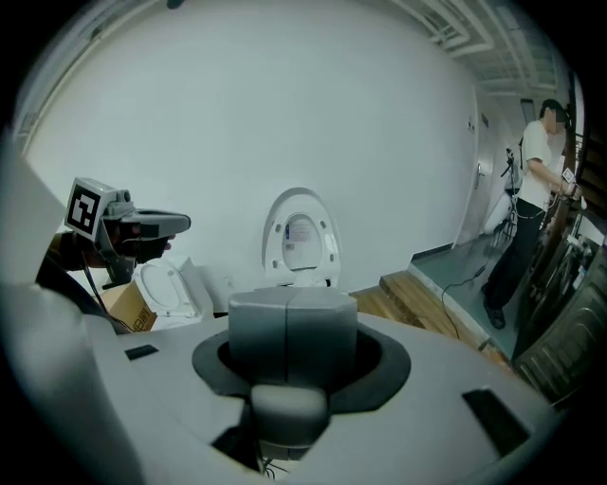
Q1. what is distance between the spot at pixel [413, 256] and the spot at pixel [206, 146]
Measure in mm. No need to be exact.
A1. 1832

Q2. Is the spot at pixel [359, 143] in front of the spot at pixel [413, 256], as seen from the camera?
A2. Yes

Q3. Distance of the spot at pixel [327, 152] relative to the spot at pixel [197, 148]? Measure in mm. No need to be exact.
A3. 692

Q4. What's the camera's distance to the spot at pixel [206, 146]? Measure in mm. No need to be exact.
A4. 576

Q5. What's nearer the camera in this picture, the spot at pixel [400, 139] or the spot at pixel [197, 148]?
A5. spot at pixel [197, 148]

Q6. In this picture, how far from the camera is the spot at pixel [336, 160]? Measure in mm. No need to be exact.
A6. 737

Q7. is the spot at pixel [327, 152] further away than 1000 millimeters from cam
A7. No

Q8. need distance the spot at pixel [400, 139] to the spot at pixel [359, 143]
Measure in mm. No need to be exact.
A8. 336

